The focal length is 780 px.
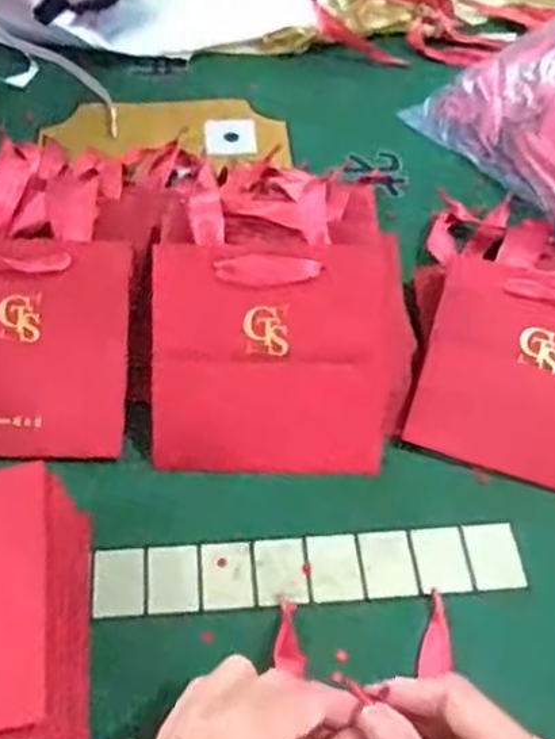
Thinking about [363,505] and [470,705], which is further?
[363,505]

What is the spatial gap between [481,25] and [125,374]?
526mm

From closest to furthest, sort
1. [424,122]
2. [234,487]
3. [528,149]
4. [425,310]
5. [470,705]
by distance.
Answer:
[470,705]
[234,487]
[425,310]
[528,149]
[424,122]

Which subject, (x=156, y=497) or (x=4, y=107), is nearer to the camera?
(x=156, y=497)

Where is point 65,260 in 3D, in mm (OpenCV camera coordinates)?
(-136, -70, 497)

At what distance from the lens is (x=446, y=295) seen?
1.729 feet

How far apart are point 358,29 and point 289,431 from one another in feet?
1.50

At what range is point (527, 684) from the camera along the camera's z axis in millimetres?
426

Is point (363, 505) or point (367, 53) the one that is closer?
point (363, 505)

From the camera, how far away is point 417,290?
56.2 cm

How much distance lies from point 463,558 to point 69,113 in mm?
489

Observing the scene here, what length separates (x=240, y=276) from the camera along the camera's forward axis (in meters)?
0.48

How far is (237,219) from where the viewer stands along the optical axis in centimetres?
48.2

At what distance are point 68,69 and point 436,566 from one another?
533 mm

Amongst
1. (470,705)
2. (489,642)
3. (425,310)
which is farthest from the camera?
(425,310)

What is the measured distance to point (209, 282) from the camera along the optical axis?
0.47 meters

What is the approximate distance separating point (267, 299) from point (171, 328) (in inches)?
2.41

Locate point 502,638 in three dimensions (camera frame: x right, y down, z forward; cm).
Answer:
(12.3, 14.7, 43.9)

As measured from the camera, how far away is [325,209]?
491 mm

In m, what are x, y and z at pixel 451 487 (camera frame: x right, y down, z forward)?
(0.105, 0.072, 0.481)

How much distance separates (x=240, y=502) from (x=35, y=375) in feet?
0.50

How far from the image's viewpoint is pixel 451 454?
490 millimetres

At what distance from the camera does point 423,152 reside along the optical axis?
0.67 metres
